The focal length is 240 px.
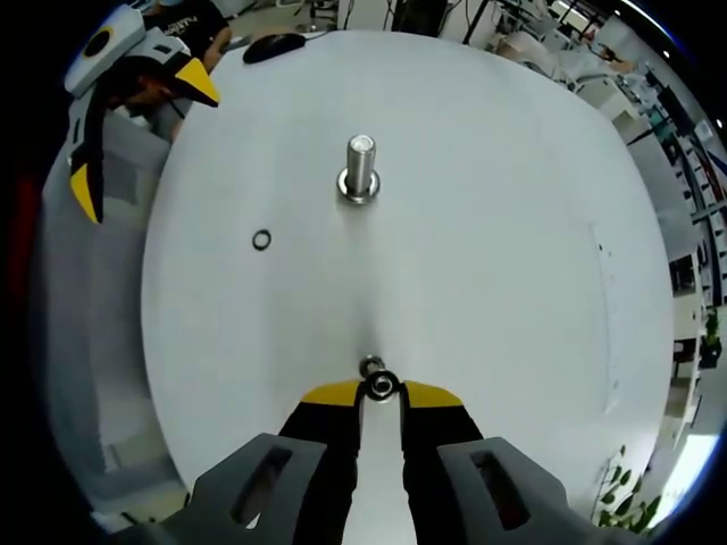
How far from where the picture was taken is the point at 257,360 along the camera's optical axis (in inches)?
6.79

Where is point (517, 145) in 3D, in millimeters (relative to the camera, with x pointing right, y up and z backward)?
(196, 178, -246)

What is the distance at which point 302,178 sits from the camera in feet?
0.67

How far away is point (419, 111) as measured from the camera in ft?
0.78

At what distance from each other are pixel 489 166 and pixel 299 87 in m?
0.26

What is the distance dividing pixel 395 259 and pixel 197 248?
7.32 inches

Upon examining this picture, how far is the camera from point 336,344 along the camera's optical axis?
181 mm

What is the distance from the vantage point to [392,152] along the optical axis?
219mm

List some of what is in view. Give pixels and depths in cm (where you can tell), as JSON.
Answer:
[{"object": "small washer", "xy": [382, 385], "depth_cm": 12.5}, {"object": "small bolt", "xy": [370, 366]}]

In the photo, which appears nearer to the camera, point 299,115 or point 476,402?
point 476,402

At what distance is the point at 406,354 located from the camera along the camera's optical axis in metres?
0.18

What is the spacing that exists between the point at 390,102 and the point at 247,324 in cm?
28.5

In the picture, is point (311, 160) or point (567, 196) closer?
point (311, 160)

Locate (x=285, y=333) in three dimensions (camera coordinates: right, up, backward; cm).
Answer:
(-6.8, -4.4, -17.9)

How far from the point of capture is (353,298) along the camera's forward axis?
18.9 centimetres

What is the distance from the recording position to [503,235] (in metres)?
0.21

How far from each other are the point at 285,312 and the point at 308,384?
0.06 m

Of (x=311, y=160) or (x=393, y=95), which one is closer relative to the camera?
(x=311, y=160)
